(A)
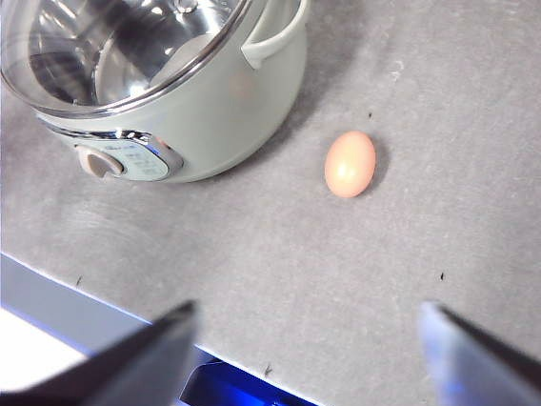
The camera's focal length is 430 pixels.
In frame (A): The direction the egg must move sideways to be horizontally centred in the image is left.
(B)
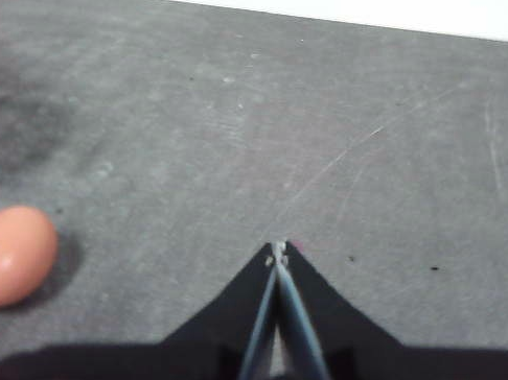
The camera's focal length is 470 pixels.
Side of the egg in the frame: left.
